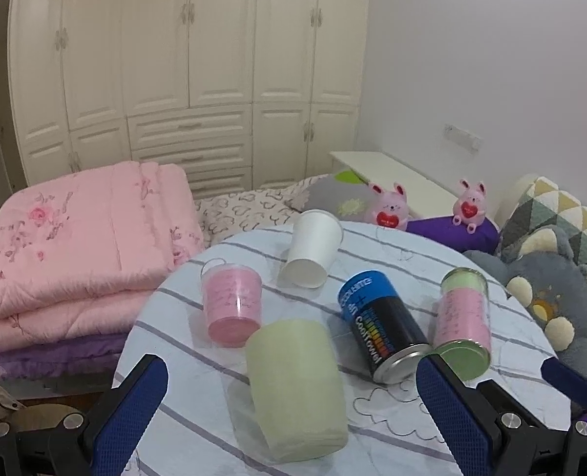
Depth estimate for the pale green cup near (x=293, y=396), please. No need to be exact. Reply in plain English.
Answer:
Seen from the camera, the pale green cup near (x=293, y=396) lies at a depth of 19 cm.
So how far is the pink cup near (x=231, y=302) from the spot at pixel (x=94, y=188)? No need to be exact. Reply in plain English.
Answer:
The pink cup near (x=231, y=302) and the spot at pixel (x=94, y=188) sit about 107 cm from each other.
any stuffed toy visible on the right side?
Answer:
Yes, a grey one
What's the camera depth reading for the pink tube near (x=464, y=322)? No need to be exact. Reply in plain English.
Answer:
The pink tube near (x=464, y=322) sits 26 cm from the camera.
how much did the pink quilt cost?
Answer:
Can't tell from the photo
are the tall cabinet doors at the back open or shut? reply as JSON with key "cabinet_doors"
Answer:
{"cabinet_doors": "shut"}
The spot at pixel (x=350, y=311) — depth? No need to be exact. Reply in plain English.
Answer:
The picture puts the spot at pixel (x=350, y=311) at a depth of 30 cm.
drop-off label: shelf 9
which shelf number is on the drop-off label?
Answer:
The drop-off label says shelf 9.
